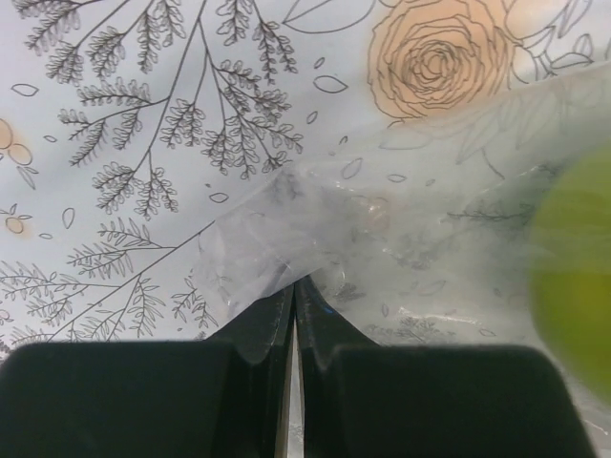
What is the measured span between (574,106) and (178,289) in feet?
0.517

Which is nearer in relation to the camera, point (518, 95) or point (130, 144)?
point (518, 95)

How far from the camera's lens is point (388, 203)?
12.9 cm

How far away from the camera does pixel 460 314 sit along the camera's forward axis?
5.83 inches

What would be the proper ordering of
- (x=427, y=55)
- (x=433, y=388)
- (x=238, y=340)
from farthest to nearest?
(x=427, y=55) → (x=238, y=340) → (x=433, y=388)

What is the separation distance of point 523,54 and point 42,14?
0.473ft

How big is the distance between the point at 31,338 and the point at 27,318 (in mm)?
16

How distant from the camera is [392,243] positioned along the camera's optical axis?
0.137 meters

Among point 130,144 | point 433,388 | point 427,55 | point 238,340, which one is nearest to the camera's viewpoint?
point 433,388

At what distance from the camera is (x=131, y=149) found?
13.5 centimetres

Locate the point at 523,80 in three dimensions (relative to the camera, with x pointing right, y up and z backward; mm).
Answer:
(64, 43, -104)

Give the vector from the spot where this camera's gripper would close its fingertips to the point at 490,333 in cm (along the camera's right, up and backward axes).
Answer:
(7.9, -2.3, 0.0)

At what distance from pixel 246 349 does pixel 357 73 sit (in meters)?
0.084

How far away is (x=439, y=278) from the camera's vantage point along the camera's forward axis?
0.464 feet

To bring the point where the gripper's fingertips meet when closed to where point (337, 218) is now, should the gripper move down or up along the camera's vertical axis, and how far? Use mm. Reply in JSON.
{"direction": "up", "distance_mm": 23}

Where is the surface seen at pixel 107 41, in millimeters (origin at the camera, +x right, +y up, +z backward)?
(-60, 61, -117)

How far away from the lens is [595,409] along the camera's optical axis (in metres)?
0.157

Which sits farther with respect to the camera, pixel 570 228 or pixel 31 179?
pixel 31 179

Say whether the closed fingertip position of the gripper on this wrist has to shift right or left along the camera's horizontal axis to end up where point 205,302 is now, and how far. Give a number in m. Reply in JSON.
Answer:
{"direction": "left", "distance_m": 0.040}

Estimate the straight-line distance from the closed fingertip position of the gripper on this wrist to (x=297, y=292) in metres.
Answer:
0.035

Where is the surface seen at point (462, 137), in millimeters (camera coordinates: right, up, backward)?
(50, 29, -114)

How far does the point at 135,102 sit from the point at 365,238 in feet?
0.305

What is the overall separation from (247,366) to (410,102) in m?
0.098

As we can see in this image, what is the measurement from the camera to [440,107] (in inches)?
4.38

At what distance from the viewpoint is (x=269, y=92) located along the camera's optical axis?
11.7 centimetres

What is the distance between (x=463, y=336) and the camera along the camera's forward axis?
15.3cm

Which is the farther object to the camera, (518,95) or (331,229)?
(331,229)
